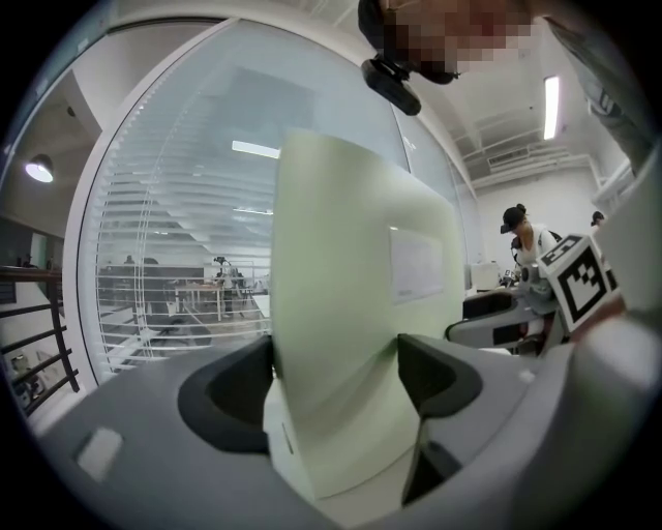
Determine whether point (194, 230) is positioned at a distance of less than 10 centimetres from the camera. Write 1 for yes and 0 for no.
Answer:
0
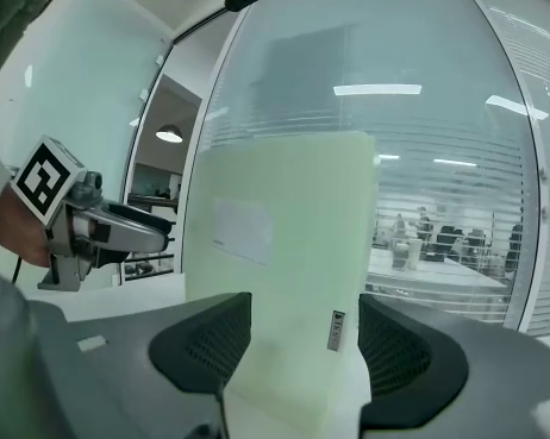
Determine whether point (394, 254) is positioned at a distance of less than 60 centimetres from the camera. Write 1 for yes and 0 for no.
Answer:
1
